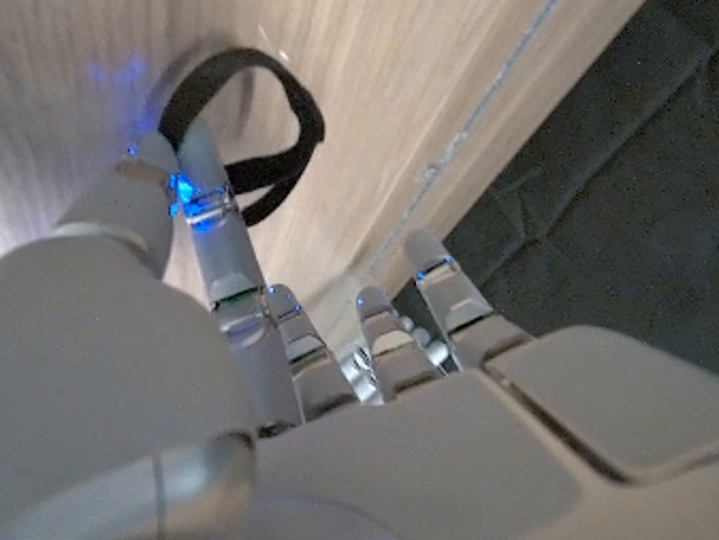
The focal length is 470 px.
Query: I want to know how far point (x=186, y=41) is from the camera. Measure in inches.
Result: 5.4 in
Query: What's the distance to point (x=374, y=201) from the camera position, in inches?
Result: 15.7 in
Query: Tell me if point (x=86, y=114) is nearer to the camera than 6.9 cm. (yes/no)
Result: no
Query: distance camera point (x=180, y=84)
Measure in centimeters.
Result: 14.2 cm
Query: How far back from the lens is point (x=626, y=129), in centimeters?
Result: 64.8 cm
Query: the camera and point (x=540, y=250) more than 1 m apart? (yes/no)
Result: no
